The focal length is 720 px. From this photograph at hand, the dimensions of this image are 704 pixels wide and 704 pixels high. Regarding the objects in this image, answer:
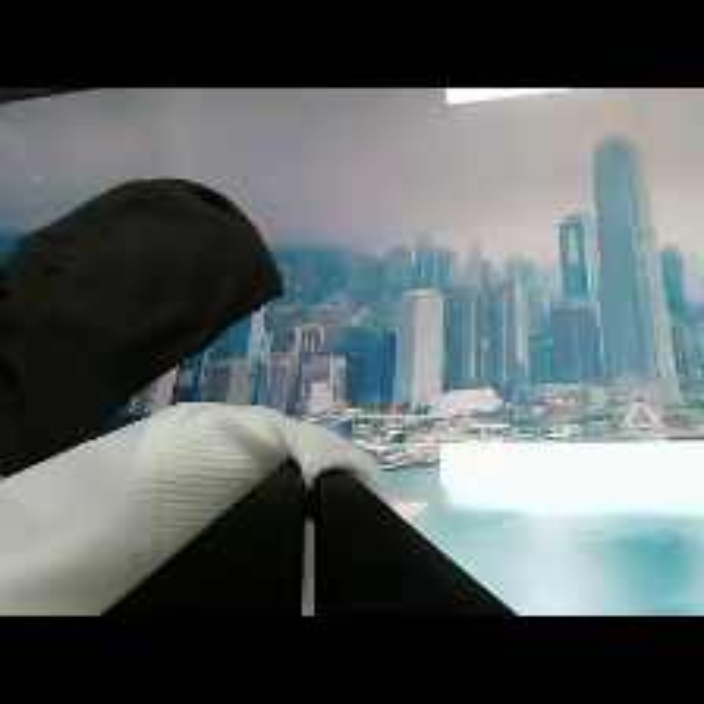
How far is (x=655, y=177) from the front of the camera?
0.718 m

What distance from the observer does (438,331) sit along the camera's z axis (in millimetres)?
699

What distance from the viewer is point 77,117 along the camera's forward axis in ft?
3.336

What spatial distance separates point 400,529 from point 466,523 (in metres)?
0.482

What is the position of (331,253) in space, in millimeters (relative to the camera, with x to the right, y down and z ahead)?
(29, -149, 779)

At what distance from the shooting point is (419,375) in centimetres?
68.1

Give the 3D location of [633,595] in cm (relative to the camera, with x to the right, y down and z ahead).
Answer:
(24.1, 15.0, 53.0)

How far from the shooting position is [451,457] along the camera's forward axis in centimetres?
63.2

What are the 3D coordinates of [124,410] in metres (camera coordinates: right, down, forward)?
(-0.189, 0.020, 0.755)

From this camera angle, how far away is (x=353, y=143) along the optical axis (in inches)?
33.36

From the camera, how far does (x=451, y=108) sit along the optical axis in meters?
0.833

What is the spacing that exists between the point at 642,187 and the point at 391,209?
250mm

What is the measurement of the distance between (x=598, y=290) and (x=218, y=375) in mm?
377

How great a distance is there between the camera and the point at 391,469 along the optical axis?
0.639 meters

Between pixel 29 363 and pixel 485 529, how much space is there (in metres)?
0.479

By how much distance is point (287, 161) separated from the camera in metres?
0.862

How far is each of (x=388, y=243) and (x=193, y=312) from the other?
0.218 meters

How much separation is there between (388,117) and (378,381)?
35.5cm
